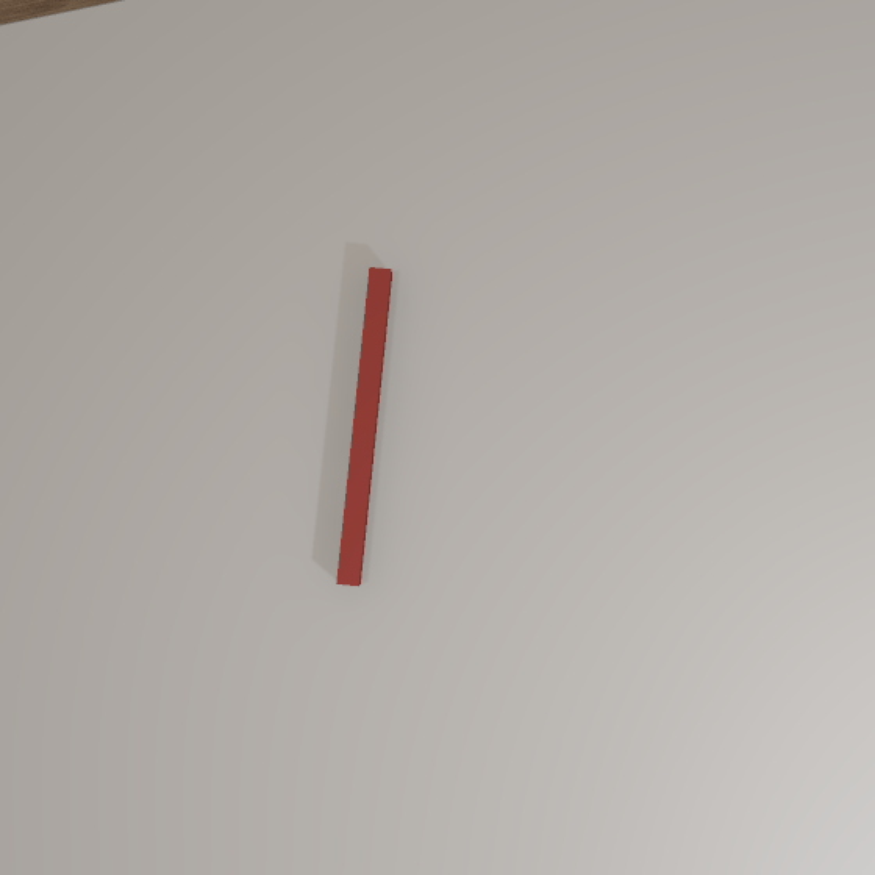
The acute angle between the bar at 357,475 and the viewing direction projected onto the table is 5 deg.
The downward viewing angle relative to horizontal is 86 deg.
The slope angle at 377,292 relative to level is 0 deg.
